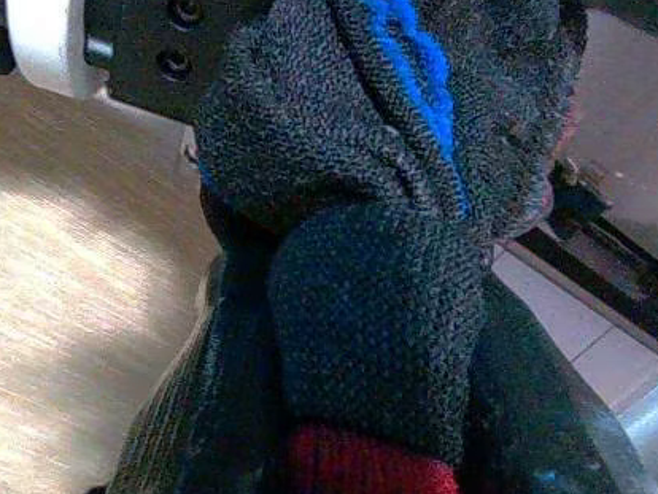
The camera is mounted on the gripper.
Q1. In the actual world, pixel (242, 183) is how far from pixel (480, 355)? No need to be exact. Reply in plain English.
A1. As the crow flies, pixel (242, 183) to pixel (480, 355) is 3 cm.

Q2. Tell me the distance from the camera to pixel (218, 185). No need to be exact. Reply in plain English.
A2. The camera sees pixel (218, 185) at a depth of 7 cm.

Q3. Distance of pixel (236, 113) from camera < 10 cm?
A3. yes

Q4. distance from camera to pixel (261, 389)? No need to be exact. Reply in plain English.
A4. From the viewpoint of this photo, pixel (261, 389) is 6 cm away.

Q5. In three-dimensional space, how far apart are pixel (380, 118) and pixel (261, 389)? No need to be exact. Reply in plain English.
A5. Straight-line distance, pixel (380, 118) to pixel (261, 389): 3 cm.

Q6. Estimate how far from the lens pixel (480, 355) is. No need to be exact. Reply in plain English.
A6. Relative to the camera, pixel (480, 355) sits at a depth of 7 cm.

Q7. From this vantage point, how far off is pixel (507, 297)? No need to be exact. Reply in plain English.
A7. In camera coordinates, pixel (507, 297) has a depth of 8 cm.

